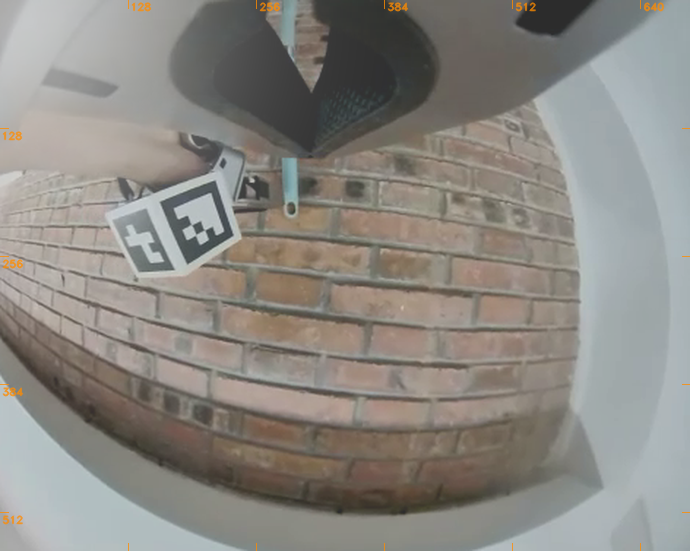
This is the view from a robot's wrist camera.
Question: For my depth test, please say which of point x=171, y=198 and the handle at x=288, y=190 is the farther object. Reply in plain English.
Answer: The handle at x=288, y=190 is deeper.

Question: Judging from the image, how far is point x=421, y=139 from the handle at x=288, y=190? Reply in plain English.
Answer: Just about 26.7 centimetres.

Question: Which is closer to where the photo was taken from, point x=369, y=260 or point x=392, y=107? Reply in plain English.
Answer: Closer: point x=392, y=107

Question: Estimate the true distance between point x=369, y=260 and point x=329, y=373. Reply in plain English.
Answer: I'd say 18.1 centimetres.

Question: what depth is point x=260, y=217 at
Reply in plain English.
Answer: I'd estimate 33.4 centimetres.

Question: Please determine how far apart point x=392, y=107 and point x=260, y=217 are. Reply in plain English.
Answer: Around 32.3 centimetres, point to point.

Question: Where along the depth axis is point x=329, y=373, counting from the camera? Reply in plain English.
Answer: Close to 32.0 centimetres.

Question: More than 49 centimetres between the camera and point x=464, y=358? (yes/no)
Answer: no

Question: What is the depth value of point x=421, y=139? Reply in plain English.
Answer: That's 36.6 centimetres.

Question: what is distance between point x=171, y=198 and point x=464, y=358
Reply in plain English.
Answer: Roughly 42.4 centimetres.

